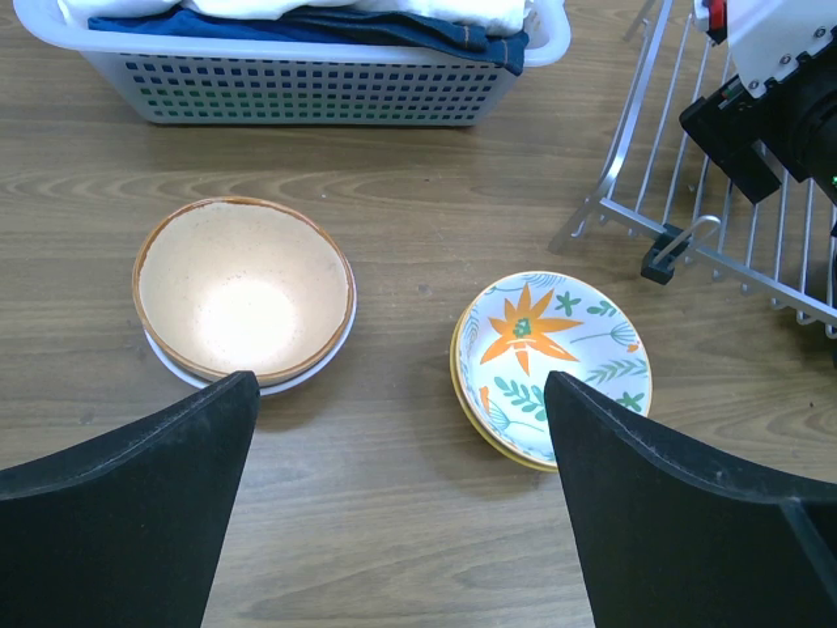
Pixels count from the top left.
(1) Which vertical rule-of-thirds line is the beige bowl at [245, 288] nearer to: left or right?
Solution: left
(2) Would pulling the beige bowl at [245, 288] to the right bring it closer to the centre of the photo?
Solution: yes
